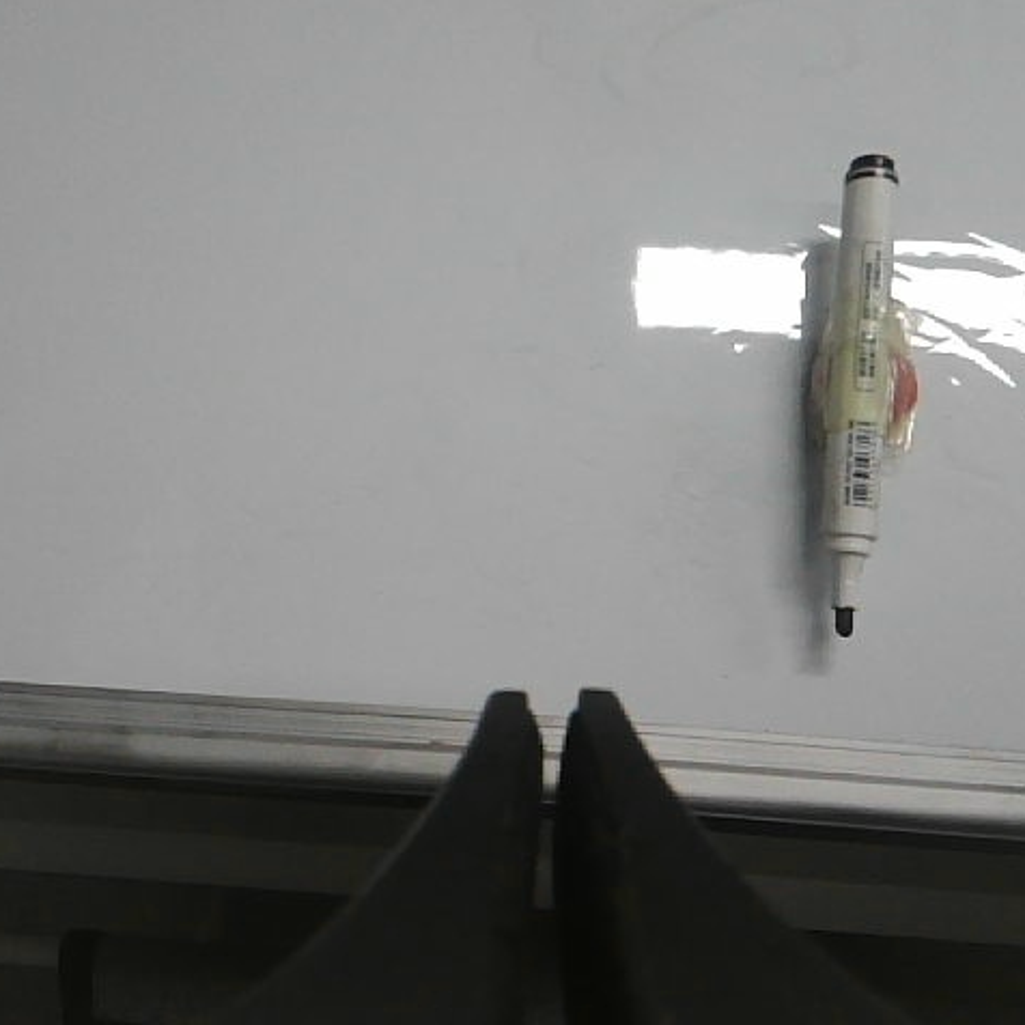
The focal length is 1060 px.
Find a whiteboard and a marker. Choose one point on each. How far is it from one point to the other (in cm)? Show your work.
Whiteboard: at (337, 347), depth ≈ 31.5 cm
Marker: at (853, 337), depth ≈ 29.6 cm
Gap in the image plane ≈ 14.8 cm
Depth gap = 31.5 − 29.6 = 1.9 cm
Distance = √(gap in the image plane² + depth gap²) = √(14.8² + 1.9²) = 14.9 cm
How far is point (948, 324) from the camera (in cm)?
32.4
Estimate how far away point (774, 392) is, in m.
0.316
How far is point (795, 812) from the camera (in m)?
0.276
